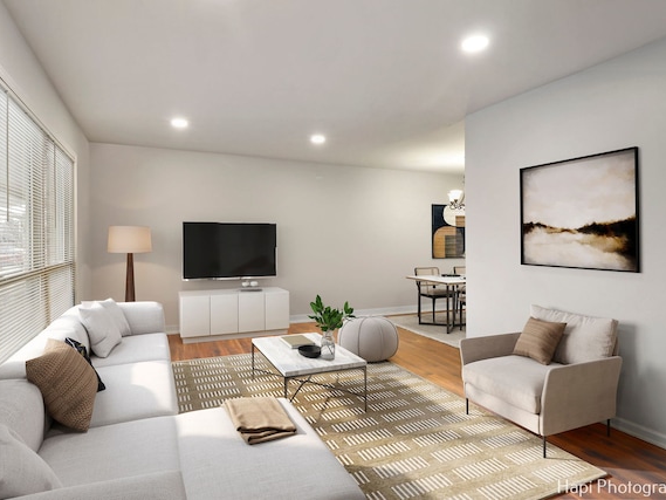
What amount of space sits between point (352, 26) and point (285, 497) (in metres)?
2.45

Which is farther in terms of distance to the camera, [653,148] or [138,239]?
[138,239]

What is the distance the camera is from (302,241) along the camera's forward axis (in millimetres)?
6609

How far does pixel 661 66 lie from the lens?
2.70m

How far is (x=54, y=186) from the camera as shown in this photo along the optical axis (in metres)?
3.55

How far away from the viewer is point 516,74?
321 cm

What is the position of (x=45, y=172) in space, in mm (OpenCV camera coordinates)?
(-2272, -609, 3259)

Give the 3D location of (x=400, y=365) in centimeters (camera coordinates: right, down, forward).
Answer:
(70, 119, 432)

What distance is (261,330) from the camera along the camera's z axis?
571 centimetres

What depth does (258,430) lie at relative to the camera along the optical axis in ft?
6.14

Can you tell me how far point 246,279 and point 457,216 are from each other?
4.10 metres

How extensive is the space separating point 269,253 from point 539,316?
3860 millimetres

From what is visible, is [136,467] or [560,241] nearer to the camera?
[136,467]

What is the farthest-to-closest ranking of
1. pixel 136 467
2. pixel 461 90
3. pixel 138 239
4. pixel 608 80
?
pixel 138 239, pixel 461 90, pixel 608 80, pixel 136 467

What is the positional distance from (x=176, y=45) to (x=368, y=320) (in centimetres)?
303

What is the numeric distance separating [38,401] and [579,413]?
2.92 m

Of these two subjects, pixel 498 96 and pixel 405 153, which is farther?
pixel 405 153

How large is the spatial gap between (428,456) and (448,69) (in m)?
2.66

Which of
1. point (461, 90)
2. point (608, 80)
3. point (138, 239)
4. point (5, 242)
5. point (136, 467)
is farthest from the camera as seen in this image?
point (138, 239)

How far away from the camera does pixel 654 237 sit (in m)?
2.73

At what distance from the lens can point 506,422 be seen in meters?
2.96

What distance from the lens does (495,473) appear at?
2312 millimetres

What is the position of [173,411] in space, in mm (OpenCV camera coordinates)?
(-844, 856, 2201)
